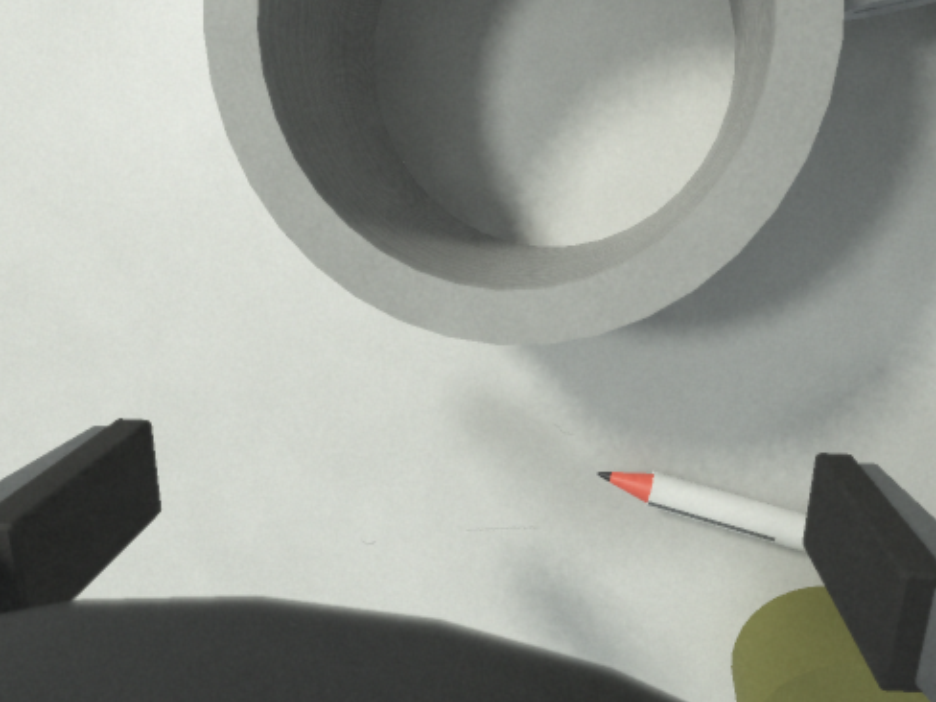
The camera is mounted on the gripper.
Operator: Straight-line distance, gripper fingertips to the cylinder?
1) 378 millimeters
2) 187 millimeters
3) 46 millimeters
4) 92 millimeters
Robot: 4) 92 millimeters
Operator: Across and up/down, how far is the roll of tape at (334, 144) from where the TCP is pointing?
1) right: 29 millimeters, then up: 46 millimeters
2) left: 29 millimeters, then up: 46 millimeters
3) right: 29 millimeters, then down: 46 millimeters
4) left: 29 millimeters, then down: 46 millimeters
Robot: 2) left: 29 millimeters, then up: 46 millimeters
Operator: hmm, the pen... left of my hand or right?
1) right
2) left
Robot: 1) right
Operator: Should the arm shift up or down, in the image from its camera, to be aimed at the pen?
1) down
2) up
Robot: 1) down
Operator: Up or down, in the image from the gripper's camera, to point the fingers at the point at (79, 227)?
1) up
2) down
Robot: 1) up
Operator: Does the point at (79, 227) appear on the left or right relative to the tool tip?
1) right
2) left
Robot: 2) left
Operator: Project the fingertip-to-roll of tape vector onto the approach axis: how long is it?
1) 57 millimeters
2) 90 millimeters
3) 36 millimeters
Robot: 3) 36 millimeters
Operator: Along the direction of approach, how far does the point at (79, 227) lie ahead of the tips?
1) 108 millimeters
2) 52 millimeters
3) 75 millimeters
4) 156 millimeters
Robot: 3) 75 millimeters
